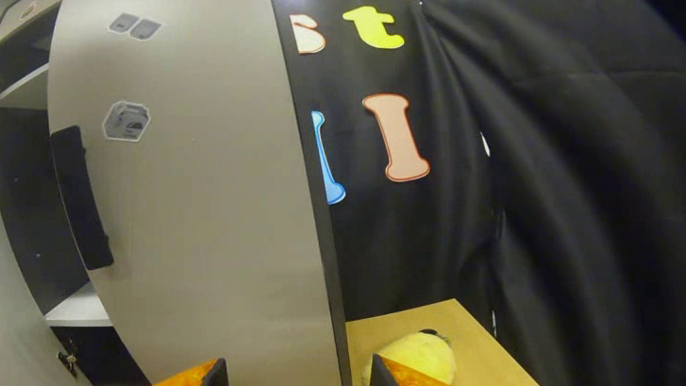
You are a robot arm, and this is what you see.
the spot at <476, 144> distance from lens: 38.8 inches
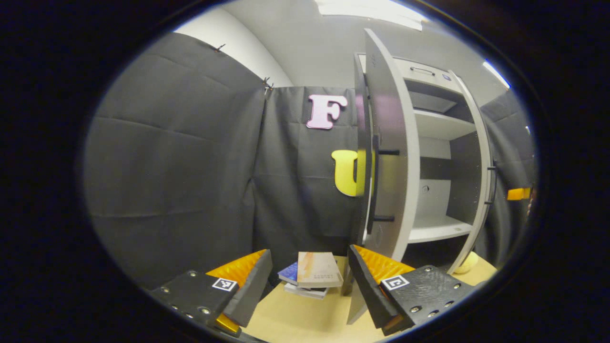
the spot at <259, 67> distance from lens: 54.4 inches
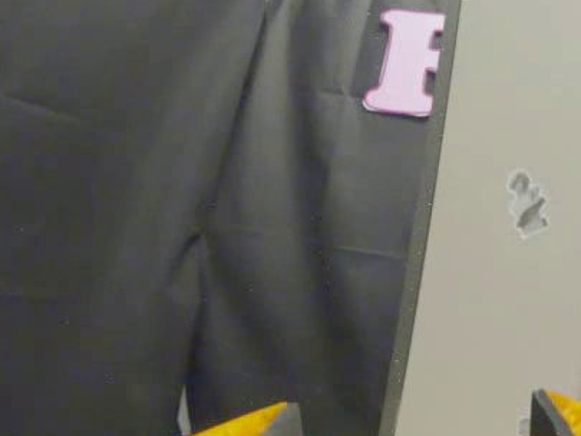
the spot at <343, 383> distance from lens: 44.1 inches
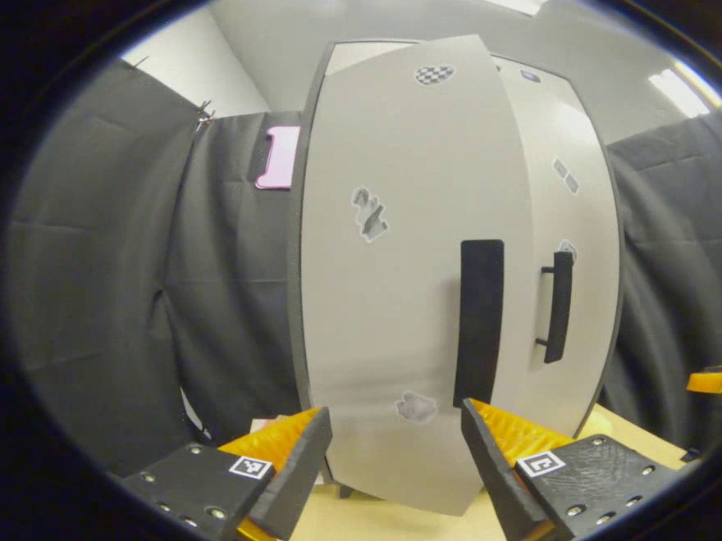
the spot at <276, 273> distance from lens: 38.3 inches
